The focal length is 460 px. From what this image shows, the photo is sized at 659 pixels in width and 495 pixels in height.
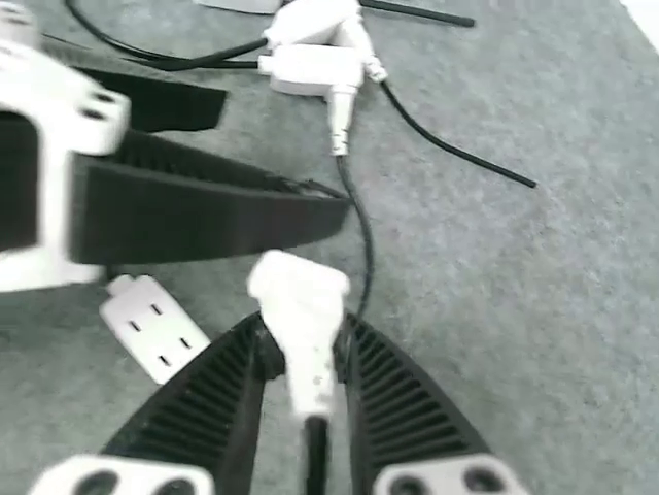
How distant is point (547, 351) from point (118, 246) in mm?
284

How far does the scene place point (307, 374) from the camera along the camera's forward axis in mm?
111

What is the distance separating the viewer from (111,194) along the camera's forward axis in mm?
84

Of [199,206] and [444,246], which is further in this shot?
[444,246]

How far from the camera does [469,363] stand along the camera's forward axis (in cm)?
28.4

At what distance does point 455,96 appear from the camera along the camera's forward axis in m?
0.313

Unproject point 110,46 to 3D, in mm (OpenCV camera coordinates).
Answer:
(-126, -110, 256)

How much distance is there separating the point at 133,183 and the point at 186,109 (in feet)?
0.260

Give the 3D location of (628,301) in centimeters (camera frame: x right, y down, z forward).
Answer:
(20.1, 3.7, 32.4)

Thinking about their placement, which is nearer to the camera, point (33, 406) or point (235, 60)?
point (33, 406)

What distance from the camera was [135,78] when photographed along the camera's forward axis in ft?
0.474

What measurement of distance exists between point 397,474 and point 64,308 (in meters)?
0.214

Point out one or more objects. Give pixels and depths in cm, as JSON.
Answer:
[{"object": "white two-prong plug", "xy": [300, 294], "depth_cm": 12.0}, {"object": "loose white socket block", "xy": [155, 332], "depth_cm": 22.1}]

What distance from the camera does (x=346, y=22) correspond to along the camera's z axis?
0.889 feet

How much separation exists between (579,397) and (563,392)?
0.012 meters

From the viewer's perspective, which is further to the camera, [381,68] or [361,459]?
[381,68]

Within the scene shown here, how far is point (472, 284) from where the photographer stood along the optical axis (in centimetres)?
29.4

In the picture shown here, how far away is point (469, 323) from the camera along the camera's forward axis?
0.947 feet
